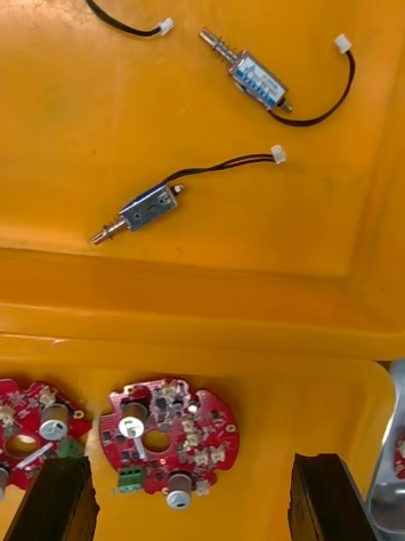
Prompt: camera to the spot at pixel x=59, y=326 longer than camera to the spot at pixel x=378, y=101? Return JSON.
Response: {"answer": false}

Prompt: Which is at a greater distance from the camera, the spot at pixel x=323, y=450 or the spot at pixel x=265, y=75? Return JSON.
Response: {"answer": "spot at pixel x=323, y=450"}

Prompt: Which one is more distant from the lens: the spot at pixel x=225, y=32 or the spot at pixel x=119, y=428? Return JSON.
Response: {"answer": "spot at pixel x=119, y=428"}

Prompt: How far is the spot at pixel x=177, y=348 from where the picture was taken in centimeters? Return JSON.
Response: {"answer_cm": 21.3}

